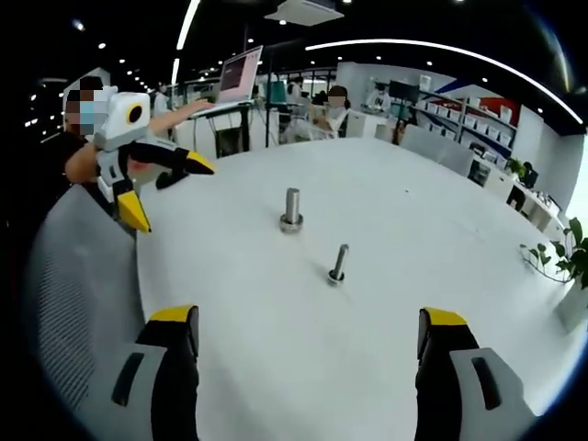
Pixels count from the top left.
From the viewpoint of this photo, the point at (406, 171) is fifty-nine centimetres away.
From the camera's viewpoint, the closer of the point at (237, 89) and the point at (442, 98) is the point at (237, 89).
The real-world distance between the point at (243, 207) and the point at (375, 84) is approximately five hundred two centimetres.
Out of the point at (375, 84) and the point at (395, 318), closest to the camera is the point at (395, 318).
The camera sees the point at (243, 207) at a depth of thirty-five centimetres.
